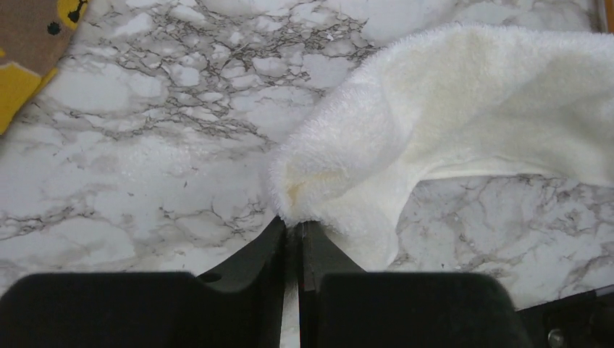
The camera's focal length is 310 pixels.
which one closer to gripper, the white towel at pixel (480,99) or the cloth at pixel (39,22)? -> The white towel
